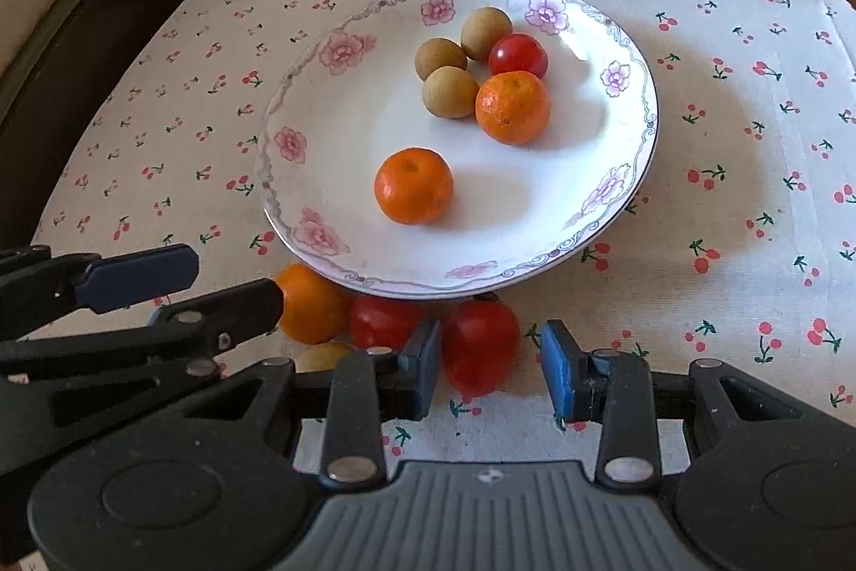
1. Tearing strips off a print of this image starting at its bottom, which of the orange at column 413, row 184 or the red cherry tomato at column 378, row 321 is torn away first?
The red cherry tomato
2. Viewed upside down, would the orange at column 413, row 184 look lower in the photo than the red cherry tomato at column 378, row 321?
Yes
